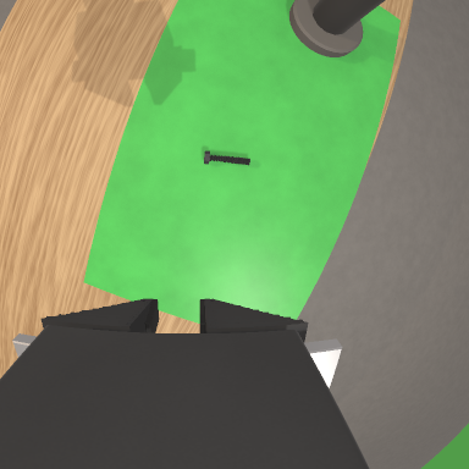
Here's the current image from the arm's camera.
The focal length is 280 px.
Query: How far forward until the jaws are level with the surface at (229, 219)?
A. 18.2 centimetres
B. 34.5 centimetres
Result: A. 18.2 centimetres
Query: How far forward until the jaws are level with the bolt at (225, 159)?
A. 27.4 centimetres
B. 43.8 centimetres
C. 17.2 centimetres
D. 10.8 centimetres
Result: C. 17.2 centimetres
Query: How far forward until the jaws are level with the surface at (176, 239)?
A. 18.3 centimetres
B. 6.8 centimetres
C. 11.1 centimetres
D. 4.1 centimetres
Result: A. 18.3 centimetres
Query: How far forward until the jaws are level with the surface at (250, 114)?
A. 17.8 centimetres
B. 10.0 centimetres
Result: A. 17.8 centimetres
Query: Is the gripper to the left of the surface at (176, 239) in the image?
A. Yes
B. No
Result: B. No
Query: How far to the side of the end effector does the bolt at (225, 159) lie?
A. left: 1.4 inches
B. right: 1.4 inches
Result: B. right: 1.4 inches
